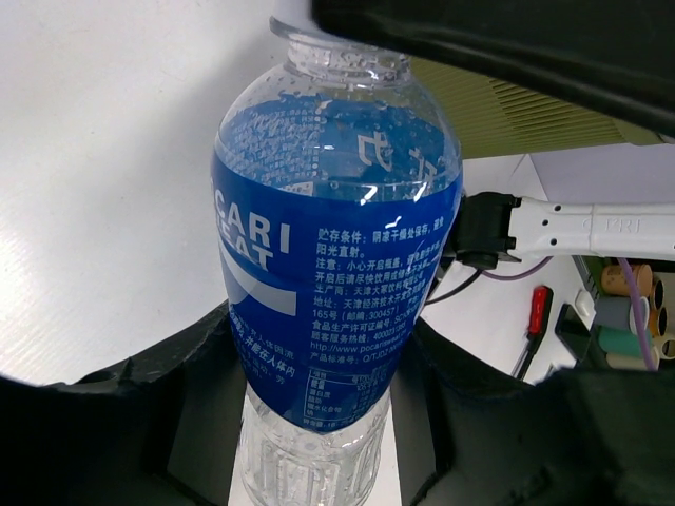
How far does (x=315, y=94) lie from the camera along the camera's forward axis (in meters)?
0.083

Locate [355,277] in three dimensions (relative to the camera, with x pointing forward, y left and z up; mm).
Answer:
(81, -4, -4)

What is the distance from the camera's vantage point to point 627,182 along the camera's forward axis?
0.690m

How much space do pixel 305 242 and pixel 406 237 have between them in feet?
0.066

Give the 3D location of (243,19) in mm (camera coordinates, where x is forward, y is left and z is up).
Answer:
(419, 96, 242)

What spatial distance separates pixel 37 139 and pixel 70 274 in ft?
0.354

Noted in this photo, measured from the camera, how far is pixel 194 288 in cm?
39.8

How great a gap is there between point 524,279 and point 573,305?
0.213 metres

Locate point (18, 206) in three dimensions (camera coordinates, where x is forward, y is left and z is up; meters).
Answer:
(0.313, 0.243, 0.039)

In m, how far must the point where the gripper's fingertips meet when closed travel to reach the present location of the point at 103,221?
0.280

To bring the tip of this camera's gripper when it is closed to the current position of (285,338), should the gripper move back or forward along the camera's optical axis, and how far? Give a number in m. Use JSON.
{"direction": "back", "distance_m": 0.057}

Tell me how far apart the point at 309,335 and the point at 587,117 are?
1.097 feet

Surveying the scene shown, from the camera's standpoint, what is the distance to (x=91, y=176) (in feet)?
1.120

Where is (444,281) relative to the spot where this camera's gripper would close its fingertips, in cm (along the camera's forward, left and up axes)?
(47.8, -16.8, -2.1)

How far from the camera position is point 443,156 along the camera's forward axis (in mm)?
87

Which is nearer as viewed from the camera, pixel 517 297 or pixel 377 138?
pixel 377 138

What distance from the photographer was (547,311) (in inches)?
30.74

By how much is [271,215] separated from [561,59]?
5.3 cm

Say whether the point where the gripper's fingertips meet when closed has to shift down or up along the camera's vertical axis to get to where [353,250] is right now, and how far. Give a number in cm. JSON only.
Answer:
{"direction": "up", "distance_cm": 1.8}

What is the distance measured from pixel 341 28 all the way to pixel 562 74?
1.36 inches

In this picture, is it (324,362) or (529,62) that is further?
(324,362)

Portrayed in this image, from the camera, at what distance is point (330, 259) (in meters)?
0.078

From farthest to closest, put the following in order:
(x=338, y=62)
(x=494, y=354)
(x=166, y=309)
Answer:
(x=494, y=354), (x=166, y=309), (x=338, y=62)

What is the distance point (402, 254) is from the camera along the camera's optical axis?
8.3cm

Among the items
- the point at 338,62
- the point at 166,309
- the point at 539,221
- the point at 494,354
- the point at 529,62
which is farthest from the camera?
the point at 494,354

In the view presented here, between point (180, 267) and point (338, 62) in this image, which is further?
point (180, 267)

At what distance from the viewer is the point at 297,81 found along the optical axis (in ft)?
0.279
